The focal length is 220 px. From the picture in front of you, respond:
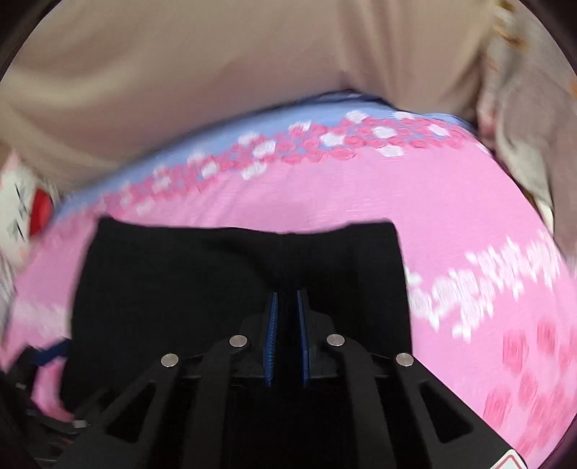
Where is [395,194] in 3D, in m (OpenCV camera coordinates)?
(0.124, -0.055, 0.239)

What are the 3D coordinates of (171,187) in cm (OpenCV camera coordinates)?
(-21.7, -9.7, 35.2)

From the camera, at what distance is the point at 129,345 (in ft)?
0.45

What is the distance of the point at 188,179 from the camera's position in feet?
1.15

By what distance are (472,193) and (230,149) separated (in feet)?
1.30

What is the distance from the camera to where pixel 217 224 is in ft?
0.87

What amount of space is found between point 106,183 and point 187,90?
1.361 ft

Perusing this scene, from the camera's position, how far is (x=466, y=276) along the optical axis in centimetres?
16.6

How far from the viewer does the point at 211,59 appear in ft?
0.74

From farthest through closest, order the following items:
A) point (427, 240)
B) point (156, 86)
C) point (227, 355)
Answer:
point (156, 86)
point (427, 240)
point (227, 355)

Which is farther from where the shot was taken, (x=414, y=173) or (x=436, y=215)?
(x=414, y=173)

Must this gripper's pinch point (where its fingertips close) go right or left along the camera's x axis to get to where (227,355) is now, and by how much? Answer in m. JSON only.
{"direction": "left", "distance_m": 0.023}

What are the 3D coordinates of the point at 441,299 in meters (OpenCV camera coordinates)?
(0.134, 0.051, 0.159)

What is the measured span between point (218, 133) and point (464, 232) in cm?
44.7

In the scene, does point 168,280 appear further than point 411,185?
No

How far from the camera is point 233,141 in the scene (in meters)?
0.38

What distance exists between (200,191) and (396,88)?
0.37m

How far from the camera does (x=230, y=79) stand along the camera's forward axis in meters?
0.27

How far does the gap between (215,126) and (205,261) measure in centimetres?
32.0

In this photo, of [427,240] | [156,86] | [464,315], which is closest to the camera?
[464,315]

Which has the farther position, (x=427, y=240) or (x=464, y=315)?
(x=427, y=240)

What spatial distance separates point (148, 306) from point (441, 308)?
9.96 inches

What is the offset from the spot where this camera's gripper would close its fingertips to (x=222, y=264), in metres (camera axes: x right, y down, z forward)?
(-0.056, -0.018, 0.041)

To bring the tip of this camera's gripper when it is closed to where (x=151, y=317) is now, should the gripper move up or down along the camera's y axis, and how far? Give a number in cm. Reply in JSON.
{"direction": "down", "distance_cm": 2.7}

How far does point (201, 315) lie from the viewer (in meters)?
0.15

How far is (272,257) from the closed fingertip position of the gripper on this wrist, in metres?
0.05

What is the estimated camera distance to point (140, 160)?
40.8 cm
